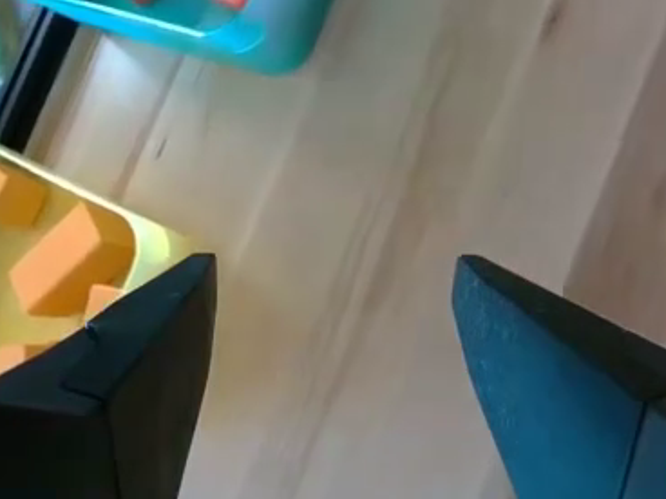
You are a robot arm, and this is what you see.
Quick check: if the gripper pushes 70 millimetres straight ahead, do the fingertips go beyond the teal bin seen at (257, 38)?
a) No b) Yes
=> a
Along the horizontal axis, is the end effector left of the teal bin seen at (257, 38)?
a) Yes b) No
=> b
